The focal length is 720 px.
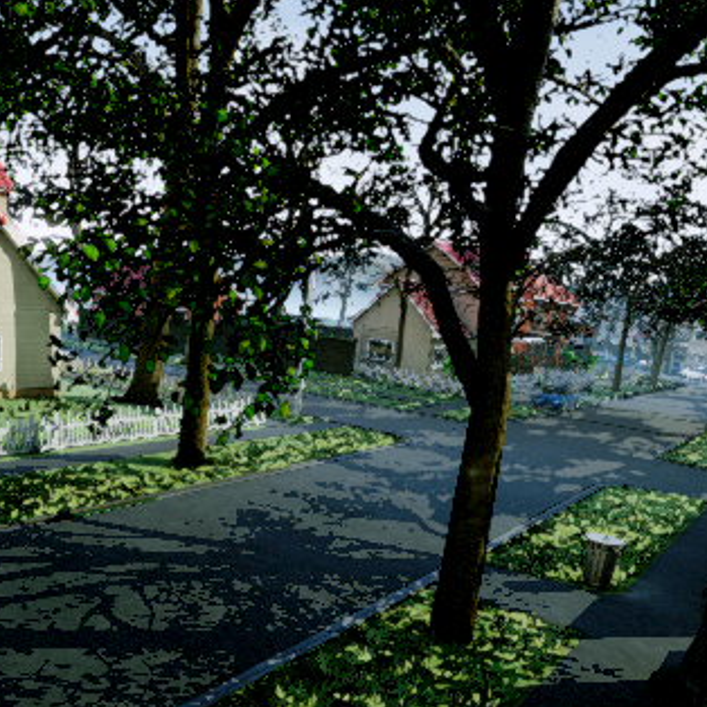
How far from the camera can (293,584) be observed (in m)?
12.6

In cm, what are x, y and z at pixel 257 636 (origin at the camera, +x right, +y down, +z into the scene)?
(-143, 429, 1040)

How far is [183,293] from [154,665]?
499 centimetres

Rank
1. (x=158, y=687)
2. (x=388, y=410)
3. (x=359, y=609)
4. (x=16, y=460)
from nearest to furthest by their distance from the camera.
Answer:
(x=158, y=687)
(x=359, y=609)
(x=16, y=460)
(x=388, y=410)

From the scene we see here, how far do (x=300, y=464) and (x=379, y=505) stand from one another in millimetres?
4258

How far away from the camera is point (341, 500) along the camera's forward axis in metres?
18.7

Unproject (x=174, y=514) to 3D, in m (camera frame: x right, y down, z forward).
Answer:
(-4.04, 3.65, 15.62)

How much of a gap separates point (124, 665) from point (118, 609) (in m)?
1.73

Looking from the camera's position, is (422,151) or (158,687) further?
(422,151)

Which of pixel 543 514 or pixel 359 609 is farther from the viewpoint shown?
pixel 543 514

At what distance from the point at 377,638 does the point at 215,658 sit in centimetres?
266

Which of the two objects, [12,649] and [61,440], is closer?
[12,649]

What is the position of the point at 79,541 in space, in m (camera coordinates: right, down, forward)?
(-5.32, 3.65, 13.08)

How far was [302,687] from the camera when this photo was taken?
9.11m

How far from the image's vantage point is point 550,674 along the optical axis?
10.5 m

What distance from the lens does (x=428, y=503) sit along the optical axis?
1976cm

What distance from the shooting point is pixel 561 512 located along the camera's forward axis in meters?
20.7

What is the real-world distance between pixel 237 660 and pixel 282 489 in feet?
31.3

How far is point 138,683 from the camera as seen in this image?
27.9 feet

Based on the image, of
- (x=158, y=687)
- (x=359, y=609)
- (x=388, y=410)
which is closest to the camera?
(x=158, y=687)

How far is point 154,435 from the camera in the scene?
22.8m

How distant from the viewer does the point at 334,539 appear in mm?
15537

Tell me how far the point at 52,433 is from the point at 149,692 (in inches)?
498
